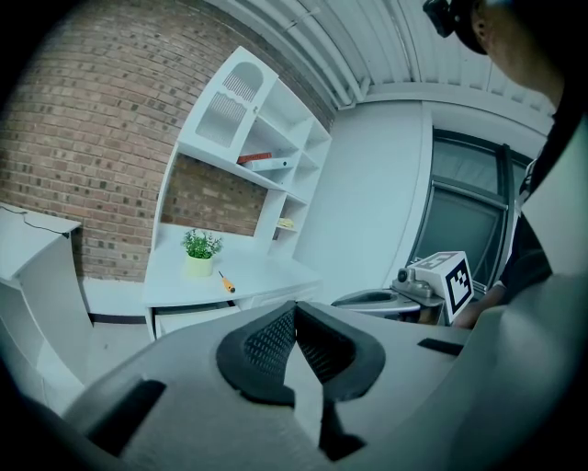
From the lens, pixel x=171, y=243 is about 62 cm away.
Relative to the camera, pixel x=250, y=134 sits at a depth of 85 cm.
The estimated depth of pixel x=244, y=253 from the camera is 92 cm.
The image puts pixel x=169, y=173 at a depth of 52 cm.
When pixel x=276, y=249 and pixel x=191, y=174 are compared by distance to the camera, the closer is pixel x=191, y=174.
Pixel x=344, y=203 lies at roughly 126 cm from the camera.
The distance separating pixel x=191, y=174 and pixel x=244, y=253 is roughly 64 cm.
